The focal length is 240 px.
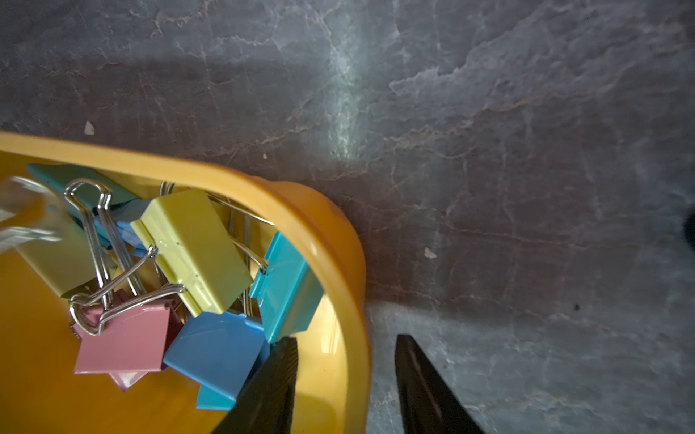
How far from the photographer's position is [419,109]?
10.7 cm

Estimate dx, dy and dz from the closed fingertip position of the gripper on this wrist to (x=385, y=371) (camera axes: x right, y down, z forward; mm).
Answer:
(23, 31, 40)

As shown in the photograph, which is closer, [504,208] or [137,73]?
[504,208]

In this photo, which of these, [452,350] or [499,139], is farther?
[452,350]

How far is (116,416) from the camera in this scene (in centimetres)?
15.1

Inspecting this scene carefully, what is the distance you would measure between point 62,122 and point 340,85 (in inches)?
7.64

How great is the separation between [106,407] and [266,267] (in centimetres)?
14.8

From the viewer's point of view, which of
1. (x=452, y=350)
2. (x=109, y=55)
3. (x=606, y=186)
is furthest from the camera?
(x=109, y=55)

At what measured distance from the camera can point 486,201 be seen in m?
0.106

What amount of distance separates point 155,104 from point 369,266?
0.491 ft

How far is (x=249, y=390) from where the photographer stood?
0.068 metres

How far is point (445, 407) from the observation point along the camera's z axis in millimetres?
64

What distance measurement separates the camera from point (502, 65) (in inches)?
3.78

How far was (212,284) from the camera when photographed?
0.347 feet

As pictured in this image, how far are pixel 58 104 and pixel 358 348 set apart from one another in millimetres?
240

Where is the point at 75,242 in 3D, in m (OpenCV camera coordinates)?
(-0.143, 0.014, 0.130)

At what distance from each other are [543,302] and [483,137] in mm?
73

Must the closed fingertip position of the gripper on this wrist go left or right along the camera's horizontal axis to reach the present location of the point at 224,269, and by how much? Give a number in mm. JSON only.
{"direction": "left", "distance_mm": 54}

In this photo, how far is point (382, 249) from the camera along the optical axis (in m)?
0.122

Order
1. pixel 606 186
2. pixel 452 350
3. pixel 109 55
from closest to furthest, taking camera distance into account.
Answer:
pixel 606 186, pixel 452 350, pixel 109 55

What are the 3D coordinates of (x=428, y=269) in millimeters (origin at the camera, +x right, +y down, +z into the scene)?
(42, 25, 118)

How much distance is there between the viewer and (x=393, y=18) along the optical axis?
0.103 m

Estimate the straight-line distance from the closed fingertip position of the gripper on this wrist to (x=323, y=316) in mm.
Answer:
42

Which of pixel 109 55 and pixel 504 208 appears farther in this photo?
pixel 109 55

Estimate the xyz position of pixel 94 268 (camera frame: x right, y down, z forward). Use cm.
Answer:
(-13.6, 2.8, 13.3)

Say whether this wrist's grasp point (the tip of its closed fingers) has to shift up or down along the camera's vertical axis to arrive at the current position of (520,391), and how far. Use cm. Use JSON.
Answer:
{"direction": "down", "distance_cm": 2.9}

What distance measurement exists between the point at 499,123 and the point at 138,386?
0.258 m
